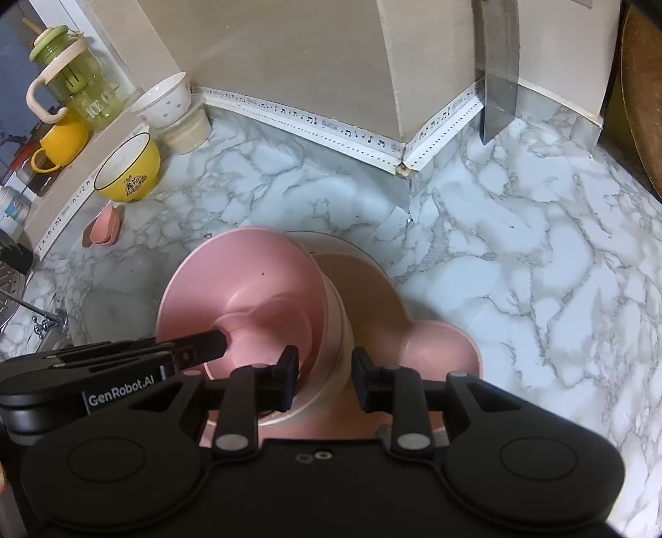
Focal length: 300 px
What depth would a depth sensor at the camera report for pixel x=548, y=99?
a: 0.258m b: 0.417m c: 1.091m d: 0.675m
Answer: a
I'd like the distance from the camera to pixel x=107, y=336.
a: 0.333m b: 0.665m
Answer: a
Now find how far pixel x=209, y=397 is from pixel x=240, y=314.
a: 0.095m b: 0.202m c: 0.139m d: 0.065m
Answer: a
Say the depth of pixel x=285, y=375.
a: 0.151m b: 0.101m
Answer: b
